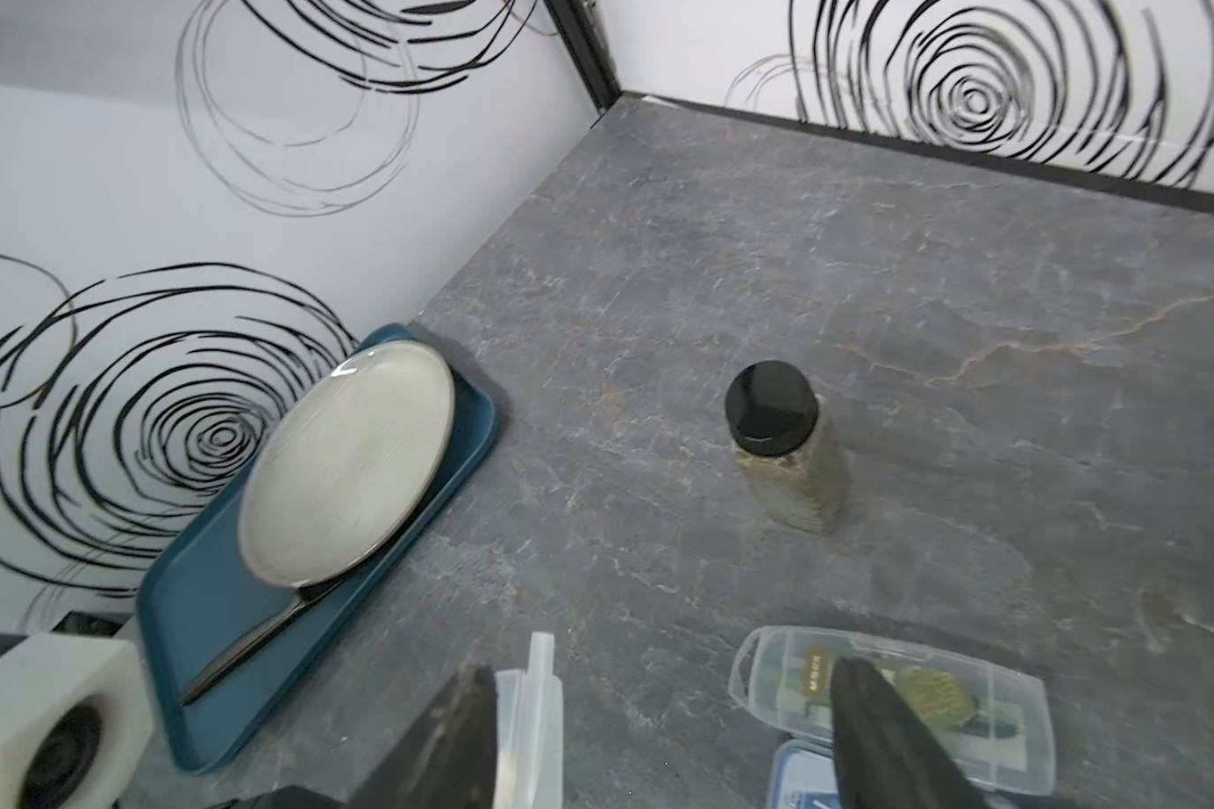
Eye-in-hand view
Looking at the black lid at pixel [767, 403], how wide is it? about 40 mm
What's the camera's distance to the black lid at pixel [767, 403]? about 275 mm
